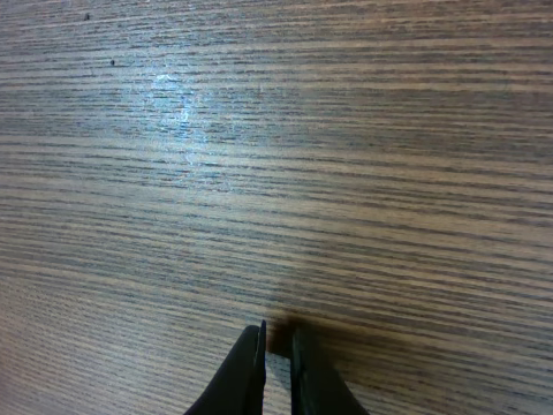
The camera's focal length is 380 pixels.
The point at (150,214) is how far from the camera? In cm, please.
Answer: 10.7
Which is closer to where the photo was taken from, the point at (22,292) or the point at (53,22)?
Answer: point at (53,22)
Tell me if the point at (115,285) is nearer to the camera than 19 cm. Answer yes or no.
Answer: Yes.
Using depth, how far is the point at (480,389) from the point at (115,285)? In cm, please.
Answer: 10.3
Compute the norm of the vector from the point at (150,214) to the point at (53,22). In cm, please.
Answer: 6.3
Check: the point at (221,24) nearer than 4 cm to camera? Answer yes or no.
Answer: No.
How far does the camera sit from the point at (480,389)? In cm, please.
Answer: 8.5
